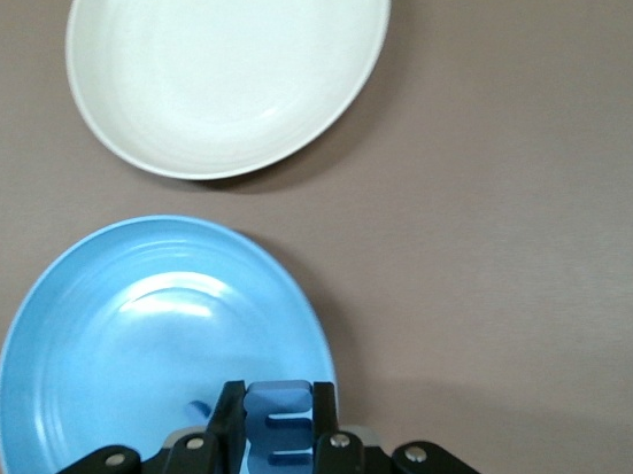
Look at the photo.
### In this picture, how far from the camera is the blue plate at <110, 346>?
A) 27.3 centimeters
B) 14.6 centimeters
A)

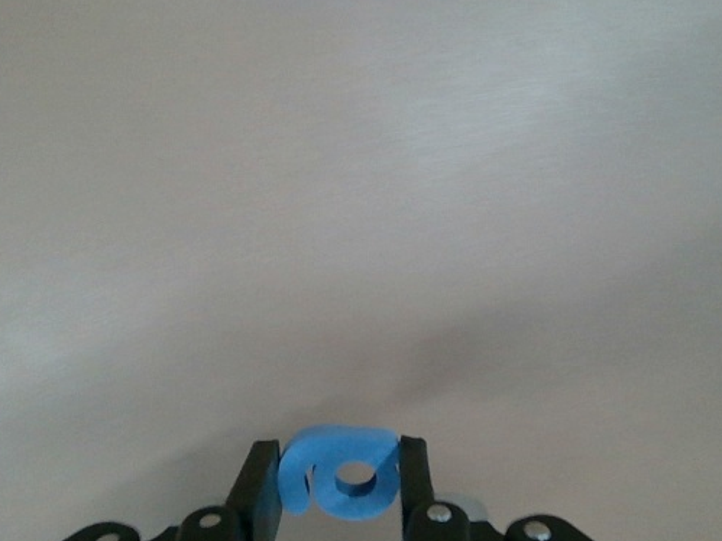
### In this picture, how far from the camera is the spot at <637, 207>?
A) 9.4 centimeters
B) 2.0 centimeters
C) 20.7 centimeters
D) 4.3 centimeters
C)

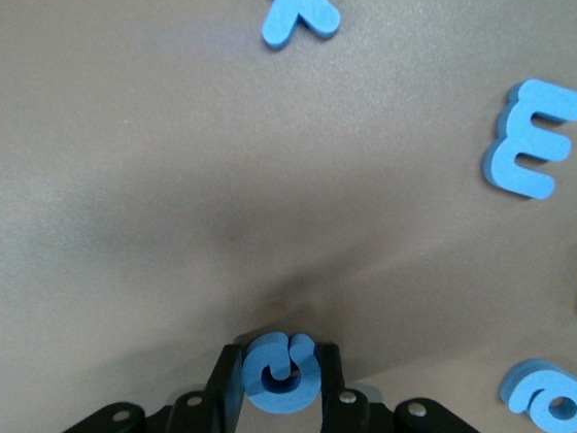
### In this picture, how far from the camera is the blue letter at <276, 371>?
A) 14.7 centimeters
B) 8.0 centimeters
A)

